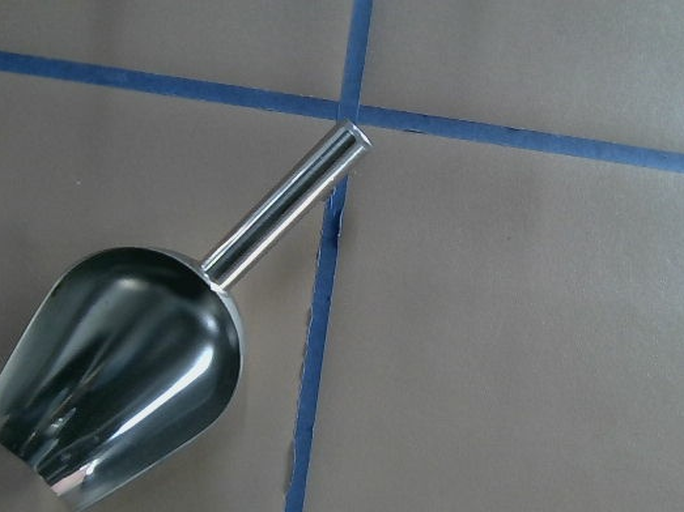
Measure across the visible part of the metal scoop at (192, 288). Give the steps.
Physical size ≈ 23.1 cm
Opposite edges: (32, 466), (342, 123)
Apparent size = sqrt((342 - 32)^2 + (466 - 123)^2) = 462 px
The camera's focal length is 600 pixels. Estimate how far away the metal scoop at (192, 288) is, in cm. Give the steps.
Distance = focal length * physical size / apparent size = 600 * 23.1 / 462 = 30.0 cm
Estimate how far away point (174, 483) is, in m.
0.324
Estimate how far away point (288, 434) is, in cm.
32.6
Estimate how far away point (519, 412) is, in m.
0.331
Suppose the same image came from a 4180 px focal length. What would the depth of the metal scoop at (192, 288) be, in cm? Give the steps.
Distance = focal length * physical size / apparent size = 4180 * 23.1 / 462 = 209.0 cm
